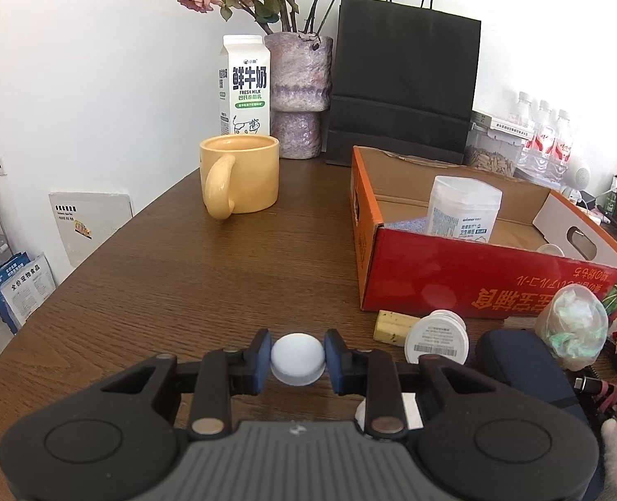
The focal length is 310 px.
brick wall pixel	not in frame
